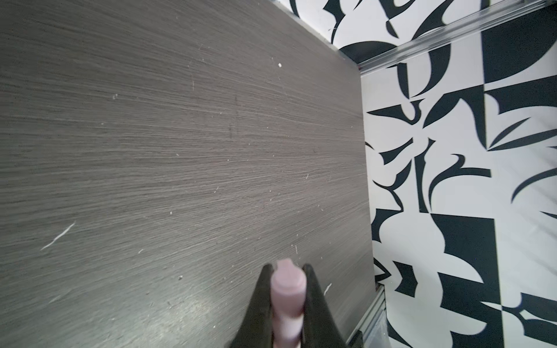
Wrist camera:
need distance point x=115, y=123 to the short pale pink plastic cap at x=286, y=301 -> 226mm
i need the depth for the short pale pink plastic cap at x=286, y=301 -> 67mm
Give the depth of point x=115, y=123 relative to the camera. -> 192mm
